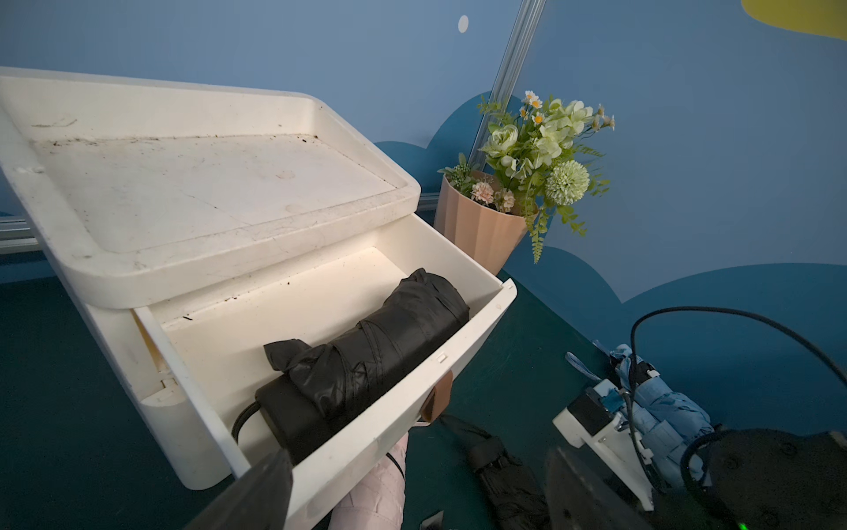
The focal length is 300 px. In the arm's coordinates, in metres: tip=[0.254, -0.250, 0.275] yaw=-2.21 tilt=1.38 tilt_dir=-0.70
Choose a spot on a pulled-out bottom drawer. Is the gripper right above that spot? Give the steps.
Pulled-out bottom drawer: pixel (307, 299)
Where the gripper would land: (395, 494)
Offset right in the image ≈ -0.077 m
Offset up in the image ≈ 0.159 m
Image right, in the arm's axes = (cos(yaw), sin(yaw)) = (cos(-2.21), sin(-2.21)) = (-0.597, -0.803)
Image up, in the arm's axes = (-sin(yaw), cos(yaw)) = (0.803, -0.597)
Move = offset right * image right + offset up * image up = -0.077 * (-0.597, -0.803) + 0.159 * (0.803, -0.597) = (0.174, -0.033) m
Target = tip + move = (0.254, -0.250) + (0.174, -0.033) = (0.428, -0.283) m
Distance to move = sqrt(0.174^2 + (-0.033)^2) = 0.177 m
Lined up (within 0.02 m)? 0.177 >= 0.02, so no
